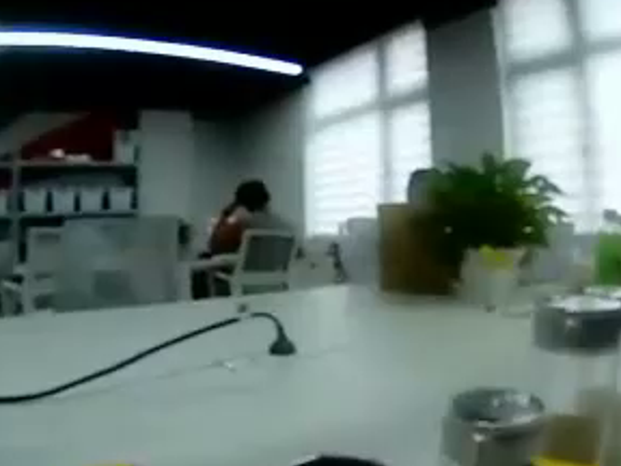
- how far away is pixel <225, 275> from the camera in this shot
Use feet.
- Roughly 9.6 ft.
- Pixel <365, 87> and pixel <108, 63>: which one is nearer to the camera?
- Pixel <365, 87>.
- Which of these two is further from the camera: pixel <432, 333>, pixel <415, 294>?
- Pixel <415, 294>.
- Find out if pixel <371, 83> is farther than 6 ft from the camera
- Yes.
